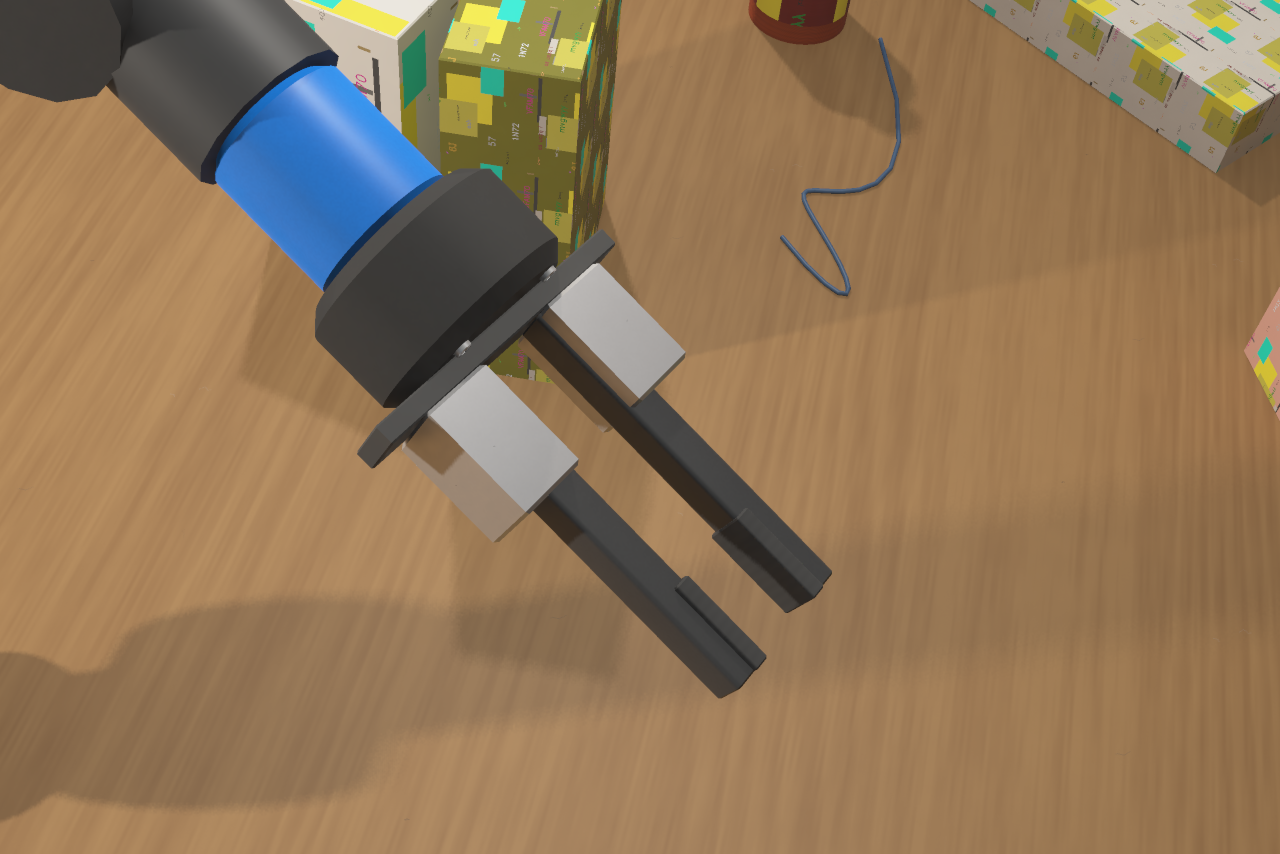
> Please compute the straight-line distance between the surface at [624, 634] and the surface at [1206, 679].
289 millimetres.
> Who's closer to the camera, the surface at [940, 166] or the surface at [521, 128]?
The surface at [521, 128].
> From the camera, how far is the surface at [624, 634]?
776 millimetres.
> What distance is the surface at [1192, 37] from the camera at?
1040 millimetres.
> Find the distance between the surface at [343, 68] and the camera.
819 millimetres.
